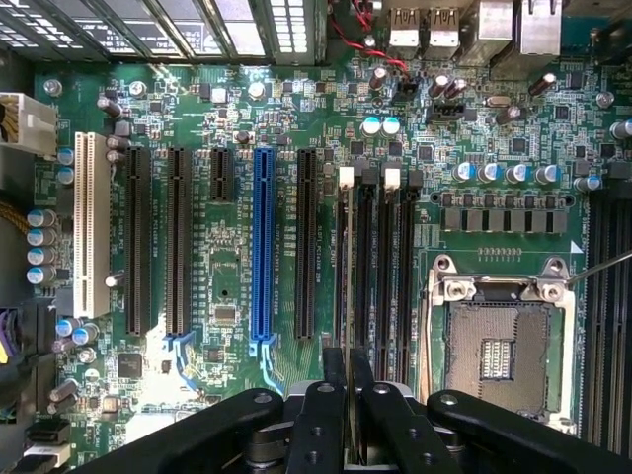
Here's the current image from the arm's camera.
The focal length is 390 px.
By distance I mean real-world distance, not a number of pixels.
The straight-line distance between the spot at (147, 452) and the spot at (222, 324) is twelve centimetres.
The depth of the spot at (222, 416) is nine centimetres.
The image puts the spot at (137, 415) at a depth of nineteen centimetres.
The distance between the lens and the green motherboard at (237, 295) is nineteen centimetres.
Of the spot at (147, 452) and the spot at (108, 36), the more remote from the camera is the spot at (108, 36).
